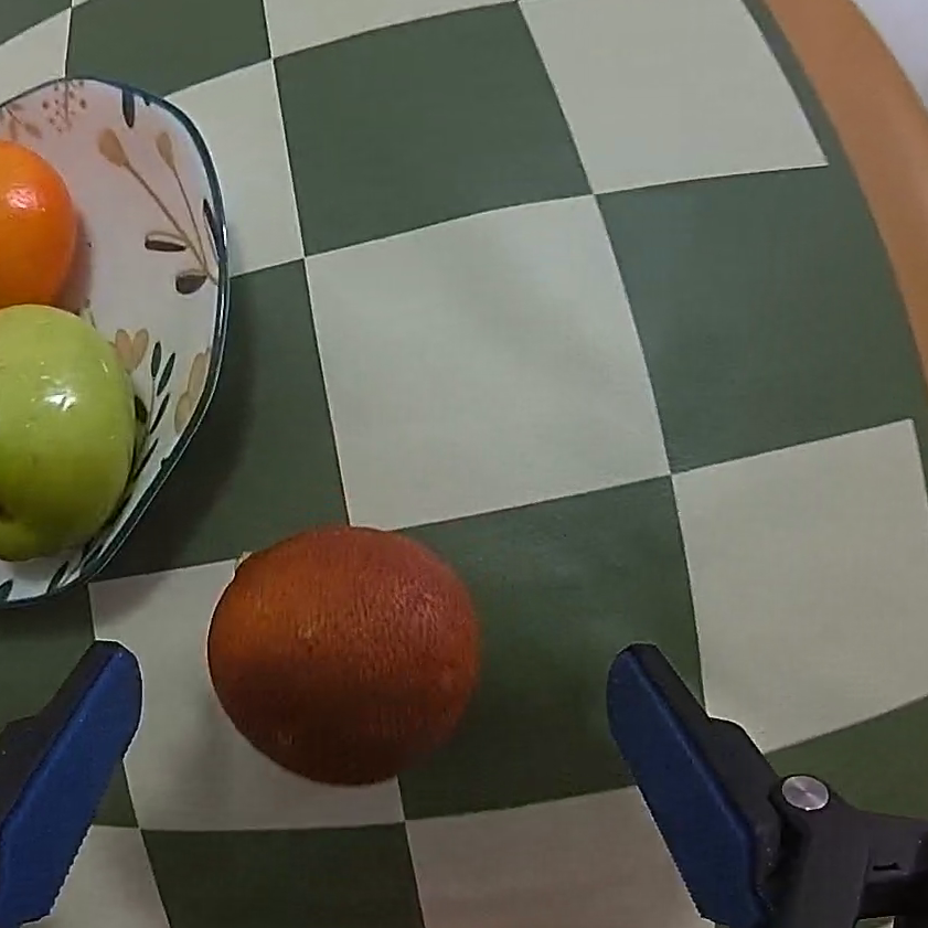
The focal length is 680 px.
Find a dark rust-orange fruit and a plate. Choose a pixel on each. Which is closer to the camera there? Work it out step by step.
Dark rust-orange fruit: at (344, 653), depth: about 11.7 cm
Plate: at (201, 337), depth: about 15.4 cm
Compare the depths: 11.7 < 15.4
Closer to the camera: dark rust-orange fruit
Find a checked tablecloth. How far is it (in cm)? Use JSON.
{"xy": [488, 337], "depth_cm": 16.6}
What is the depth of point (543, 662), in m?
0.156
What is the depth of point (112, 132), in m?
0.173
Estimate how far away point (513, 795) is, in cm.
15.4
